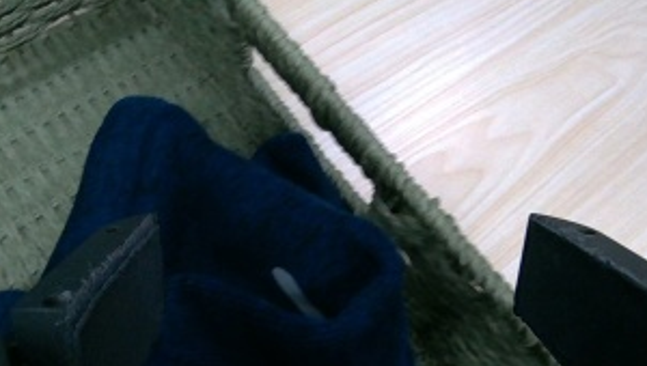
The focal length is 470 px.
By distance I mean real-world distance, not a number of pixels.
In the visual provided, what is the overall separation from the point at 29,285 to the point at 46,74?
131mm

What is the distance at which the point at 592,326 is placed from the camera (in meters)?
0.078

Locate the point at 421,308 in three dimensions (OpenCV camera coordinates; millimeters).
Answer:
(39, 51, 188)

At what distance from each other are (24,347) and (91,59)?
0.880ft

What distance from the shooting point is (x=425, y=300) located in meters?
0.178

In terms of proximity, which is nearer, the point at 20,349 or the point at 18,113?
the point at 20,349

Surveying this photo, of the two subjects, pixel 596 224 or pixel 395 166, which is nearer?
pixel 395 166

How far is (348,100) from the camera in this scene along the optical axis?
289mm

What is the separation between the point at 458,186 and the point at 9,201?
0.249m

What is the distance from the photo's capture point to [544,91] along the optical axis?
0.299 m

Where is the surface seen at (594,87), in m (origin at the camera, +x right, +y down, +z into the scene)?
(0.168, -0.059, 0.303)

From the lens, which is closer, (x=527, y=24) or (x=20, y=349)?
(x=20, y=349)

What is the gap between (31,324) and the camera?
0.059 m

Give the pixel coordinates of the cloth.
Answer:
[274,362]

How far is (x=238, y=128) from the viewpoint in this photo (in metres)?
0.270

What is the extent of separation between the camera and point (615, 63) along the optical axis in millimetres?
311

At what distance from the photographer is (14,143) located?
261mm

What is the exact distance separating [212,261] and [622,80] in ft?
0.903
